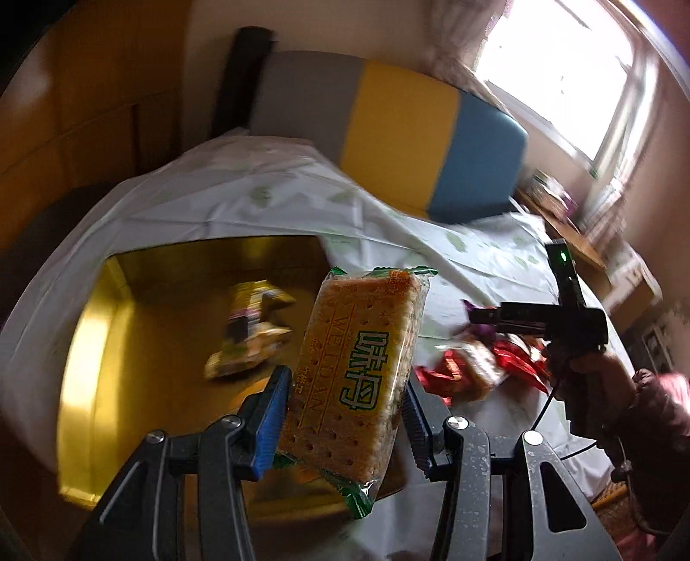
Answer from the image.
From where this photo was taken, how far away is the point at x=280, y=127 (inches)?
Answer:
31.5in
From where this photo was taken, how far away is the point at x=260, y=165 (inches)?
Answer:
21.2in
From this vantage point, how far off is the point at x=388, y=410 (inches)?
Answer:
3.7in
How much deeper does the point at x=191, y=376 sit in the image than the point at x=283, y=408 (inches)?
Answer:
4.5in
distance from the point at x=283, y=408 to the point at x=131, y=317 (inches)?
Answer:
10.2in
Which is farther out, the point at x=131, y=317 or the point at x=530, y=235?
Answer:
the point at x=530, y=235
